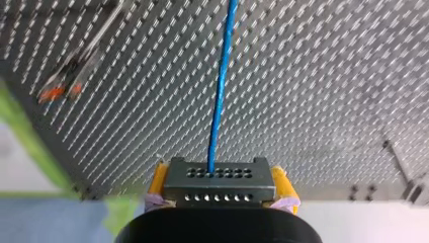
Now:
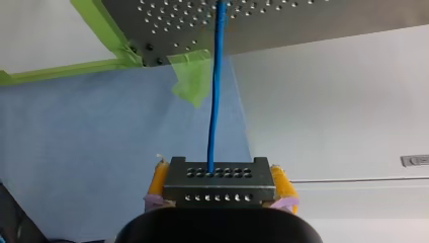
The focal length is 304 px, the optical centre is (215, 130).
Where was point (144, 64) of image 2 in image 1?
[82, 198]
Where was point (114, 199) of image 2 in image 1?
out of view
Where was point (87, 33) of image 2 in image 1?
[37, 177]
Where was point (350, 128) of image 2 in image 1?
out of view
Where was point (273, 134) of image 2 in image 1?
out of view
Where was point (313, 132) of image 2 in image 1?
out of view
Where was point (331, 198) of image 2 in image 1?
out of view
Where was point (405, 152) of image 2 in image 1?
out of view
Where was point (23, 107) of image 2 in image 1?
out of view
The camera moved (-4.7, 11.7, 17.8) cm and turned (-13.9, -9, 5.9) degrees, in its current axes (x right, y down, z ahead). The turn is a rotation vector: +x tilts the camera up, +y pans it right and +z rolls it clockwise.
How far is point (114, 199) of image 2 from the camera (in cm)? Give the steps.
Match in image 1: out of view, so can't triangulate
Depth by eye ≈ 81.8 cm
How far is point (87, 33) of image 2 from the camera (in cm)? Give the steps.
Match in image 1: (37, 177)
Lens distortion: small
With the camera's turn undone = (37, 177) rotated by (13.9, 9, -5.9) degrees = (100, 116)
Disparity in y = 116 − 33 = 83 px
Pixels from centre = 116 − 130 = -14 px
Depth = (focal length × move down − pixels from centre × move ahead) ÷ disparity = (304 × 11.7 − (-14) × 17.8) ÷ 83 = (3556.8 − (-249.2)) ÷ 83 = 3806 ÷ 83 = 45.9 cm
